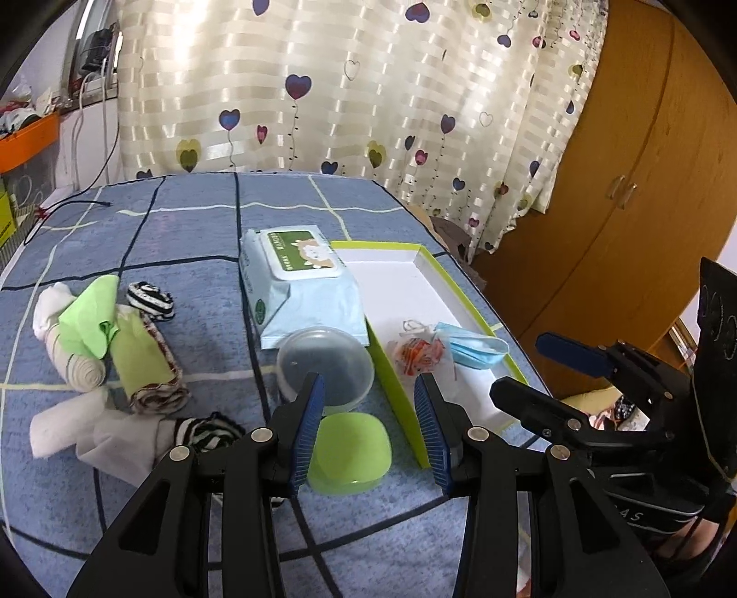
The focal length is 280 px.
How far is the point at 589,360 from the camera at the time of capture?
0.14 meters

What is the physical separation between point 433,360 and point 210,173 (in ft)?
1.82

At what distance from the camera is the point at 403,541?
0.16 m

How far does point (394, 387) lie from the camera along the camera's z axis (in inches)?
9.50

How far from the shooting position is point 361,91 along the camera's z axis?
52.6 cm

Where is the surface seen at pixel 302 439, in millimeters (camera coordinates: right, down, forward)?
(-20, 41, 82)

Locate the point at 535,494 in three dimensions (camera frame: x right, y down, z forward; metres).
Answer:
(0.051, 0.056, 0.060)

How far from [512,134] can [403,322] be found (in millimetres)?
805

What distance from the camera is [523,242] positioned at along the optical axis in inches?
37.77

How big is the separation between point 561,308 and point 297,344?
3.319 feet

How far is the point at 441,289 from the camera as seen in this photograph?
392 mm

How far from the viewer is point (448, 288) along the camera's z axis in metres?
0.38

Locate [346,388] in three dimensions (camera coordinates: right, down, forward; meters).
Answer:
(-0.014, 0.055, 0.191)

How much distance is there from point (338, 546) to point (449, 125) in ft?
3.20

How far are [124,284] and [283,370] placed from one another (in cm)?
24.1

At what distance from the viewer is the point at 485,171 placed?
81.5cm

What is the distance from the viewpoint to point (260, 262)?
0.25 m

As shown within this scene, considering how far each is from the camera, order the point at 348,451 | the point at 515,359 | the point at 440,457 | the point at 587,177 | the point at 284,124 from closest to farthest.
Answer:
the point at 440,457 → the point at 348,451 → the point at 515,359 → the point at 284,124 → the point at 587,177

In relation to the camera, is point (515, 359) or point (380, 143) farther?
point (380, 143)

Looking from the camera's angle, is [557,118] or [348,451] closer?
[348,451]

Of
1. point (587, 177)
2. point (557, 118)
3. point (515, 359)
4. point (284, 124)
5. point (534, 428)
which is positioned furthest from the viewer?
point (587, 177)

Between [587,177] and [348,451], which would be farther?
[587,177]

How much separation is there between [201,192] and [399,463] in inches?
20.24
